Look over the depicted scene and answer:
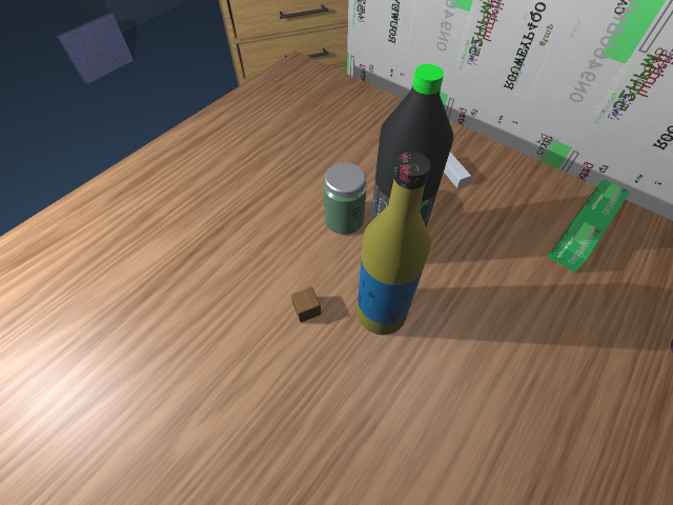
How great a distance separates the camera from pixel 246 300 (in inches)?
23.80

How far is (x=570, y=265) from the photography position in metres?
0.63

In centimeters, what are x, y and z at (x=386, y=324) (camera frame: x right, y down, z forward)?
(6.9, 10.0, 54.1)

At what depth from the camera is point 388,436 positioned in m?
0.50

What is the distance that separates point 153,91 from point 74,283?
198.8cm

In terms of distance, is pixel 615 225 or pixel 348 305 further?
pixel 615 225

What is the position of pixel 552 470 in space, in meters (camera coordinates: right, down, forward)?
(0.263, 0.266, 0.474)

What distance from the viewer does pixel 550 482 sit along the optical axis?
467 millimetres

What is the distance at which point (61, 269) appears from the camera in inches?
25.07

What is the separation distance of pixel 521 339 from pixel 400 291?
23.4cm

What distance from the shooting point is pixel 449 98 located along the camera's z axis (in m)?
1.08

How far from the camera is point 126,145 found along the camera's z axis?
1.97 m

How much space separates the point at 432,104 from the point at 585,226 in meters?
0.39

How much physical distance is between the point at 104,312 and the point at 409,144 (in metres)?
0.51

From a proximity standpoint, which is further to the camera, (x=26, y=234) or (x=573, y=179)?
(x=573, y=179)

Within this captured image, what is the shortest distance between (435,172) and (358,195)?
0.15 m

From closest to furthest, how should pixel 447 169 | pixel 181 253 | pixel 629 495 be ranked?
pixel 629 495 → pixel 181 253 → pixel 447 169

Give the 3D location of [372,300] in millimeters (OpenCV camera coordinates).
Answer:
(46, 61, 495)

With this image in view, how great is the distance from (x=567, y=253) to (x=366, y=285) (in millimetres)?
356

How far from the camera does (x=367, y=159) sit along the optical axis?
2.558 ft

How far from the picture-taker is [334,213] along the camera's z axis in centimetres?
62.7

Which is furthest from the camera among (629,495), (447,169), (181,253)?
(447,169)
